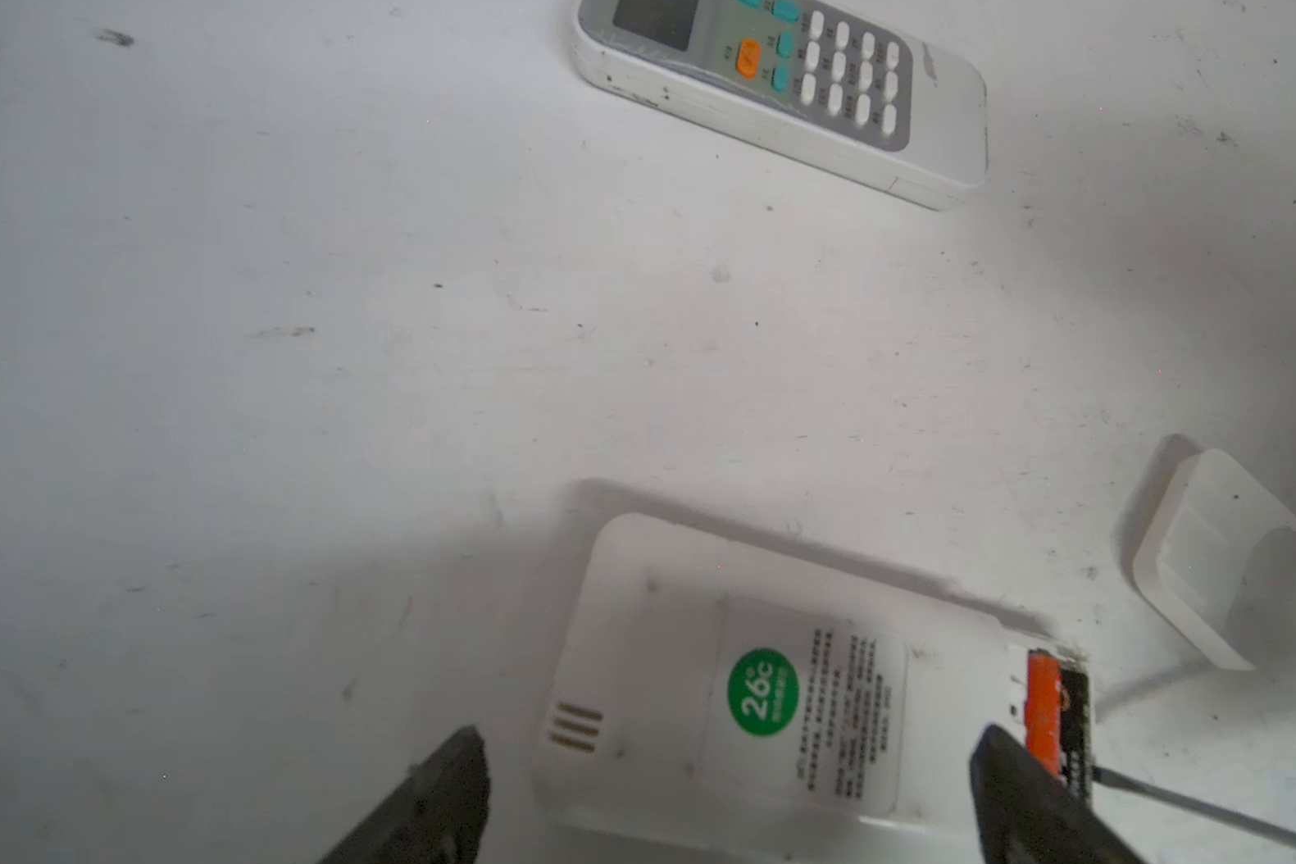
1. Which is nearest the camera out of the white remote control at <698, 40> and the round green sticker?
the round green sticker
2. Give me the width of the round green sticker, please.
1.5 centimeters
